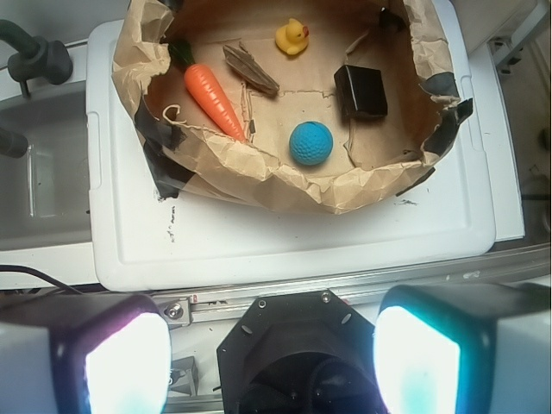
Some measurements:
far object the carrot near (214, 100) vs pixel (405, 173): the carrot near (214, 100)
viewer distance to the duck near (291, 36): 27.8 cm
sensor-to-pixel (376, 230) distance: 28.0 cm
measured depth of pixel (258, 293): 28.0 cm
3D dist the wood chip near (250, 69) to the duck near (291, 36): 5.4 cm
